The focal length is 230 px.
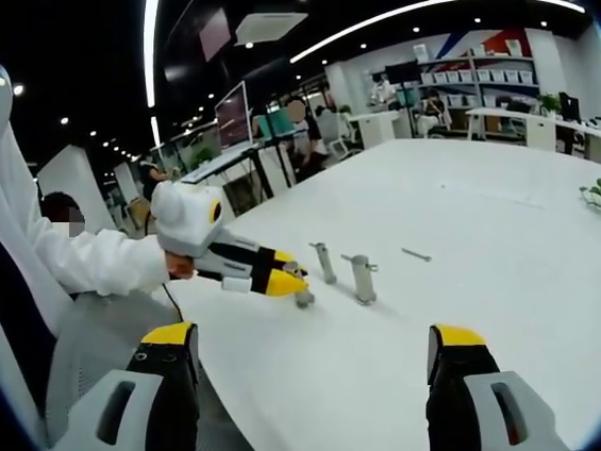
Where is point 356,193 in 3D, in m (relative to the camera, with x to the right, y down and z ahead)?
(0.147, -0.085, 0.576)

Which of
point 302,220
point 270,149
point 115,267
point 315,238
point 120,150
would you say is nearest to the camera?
point 115,267

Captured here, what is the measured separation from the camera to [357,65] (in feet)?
15.364

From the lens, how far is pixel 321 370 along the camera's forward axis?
196 millimetres

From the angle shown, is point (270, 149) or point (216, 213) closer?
point (216, 213)

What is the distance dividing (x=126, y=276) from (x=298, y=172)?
2.346 m

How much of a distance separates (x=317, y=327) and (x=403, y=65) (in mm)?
4192

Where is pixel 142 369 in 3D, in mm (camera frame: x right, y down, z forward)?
(-85, 76, 80)

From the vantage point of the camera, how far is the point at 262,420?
156 mm

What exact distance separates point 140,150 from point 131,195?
3.352 feet

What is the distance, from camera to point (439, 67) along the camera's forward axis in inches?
133.54

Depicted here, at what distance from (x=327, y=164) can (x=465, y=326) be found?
2.630 metres

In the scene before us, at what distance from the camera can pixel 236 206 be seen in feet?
7.234

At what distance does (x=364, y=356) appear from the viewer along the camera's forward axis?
0.643 feet

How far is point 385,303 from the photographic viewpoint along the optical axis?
24.8cm

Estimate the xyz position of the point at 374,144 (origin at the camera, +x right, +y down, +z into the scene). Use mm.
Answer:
(1184, -1302, 3322)

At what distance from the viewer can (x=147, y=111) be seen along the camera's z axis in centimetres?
355.4

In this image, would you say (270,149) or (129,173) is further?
(129,173)

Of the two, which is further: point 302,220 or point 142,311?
point 302,220

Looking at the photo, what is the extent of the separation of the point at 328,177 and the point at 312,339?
2.039 ft

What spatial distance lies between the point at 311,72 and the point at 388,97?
2.246m

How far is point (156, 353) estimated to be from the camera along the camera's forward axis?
97 mm

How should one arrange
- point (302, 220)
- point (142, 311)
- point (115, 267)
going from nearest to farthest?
point (115, 267) → point (142, 311) → point (302, 220)
